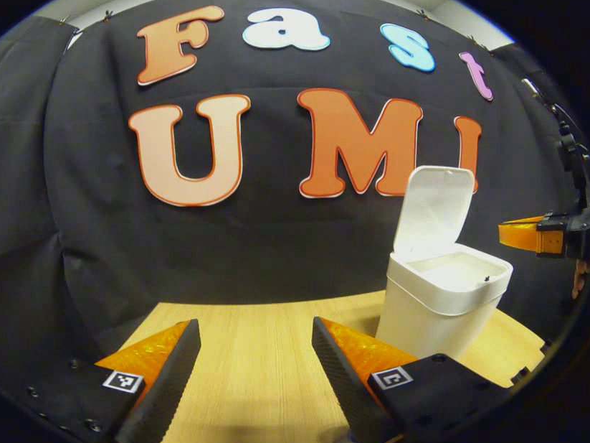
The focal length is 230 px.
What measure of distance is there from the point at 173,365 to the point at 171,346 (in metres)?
0.02

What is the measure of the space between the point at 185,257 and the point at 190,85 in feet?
1.61

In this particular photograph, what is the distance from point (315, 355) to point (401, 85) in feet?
2.52

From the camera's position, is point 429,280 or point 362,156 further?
point 362,156

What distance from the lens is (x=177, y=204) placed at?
490 mm

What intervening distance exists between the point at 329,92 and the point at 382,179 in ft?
0.86

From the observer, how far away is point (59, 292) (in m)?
0.31

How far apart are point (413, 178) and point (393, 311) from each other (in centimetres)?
24.2

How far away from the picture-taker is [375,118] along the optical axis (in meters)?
0.49

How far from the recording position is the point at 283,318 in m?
0.56

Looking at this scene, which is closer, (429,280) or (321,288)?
(429,280)

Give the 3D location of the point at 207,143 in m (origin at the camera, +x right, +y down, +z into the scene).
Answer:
(-0.190, -0.203, 0.462)

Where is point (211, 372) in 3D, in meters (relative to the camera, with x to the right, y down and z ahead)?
(-0.144, 0.338, 0.336)

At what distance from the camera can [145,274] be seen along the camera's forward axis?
1.708ft

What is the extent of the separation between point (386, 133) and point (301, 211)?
0.31 metres

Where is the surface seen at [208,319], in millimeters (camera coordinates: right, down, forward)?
(-219, 300, 526)

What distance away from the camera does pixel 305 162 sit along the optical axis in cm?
50.4

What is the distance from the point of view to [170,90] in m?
0.41

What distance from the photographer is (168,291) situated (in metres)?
0.55

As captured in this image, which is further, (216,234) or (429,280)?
(216,234)

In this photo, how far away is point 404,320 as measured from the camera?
0.31 metres
